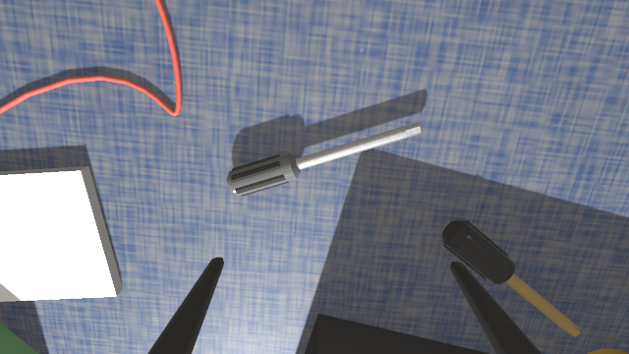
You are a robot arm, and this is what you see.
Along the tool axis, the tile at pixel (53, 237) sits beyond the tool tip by 0.130 metres.
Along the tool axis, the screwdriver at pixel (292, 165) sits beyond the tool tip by 0.121 metres.
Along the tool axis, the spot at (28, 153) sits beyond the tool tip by 0.142 metres.
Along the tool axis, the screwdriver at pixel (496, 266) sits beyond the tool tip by 0.111 metres.
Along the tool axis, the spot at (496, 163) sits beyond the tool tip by 0.136 metres.
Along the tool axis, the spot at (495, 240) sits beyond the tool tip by 0.134 metres.
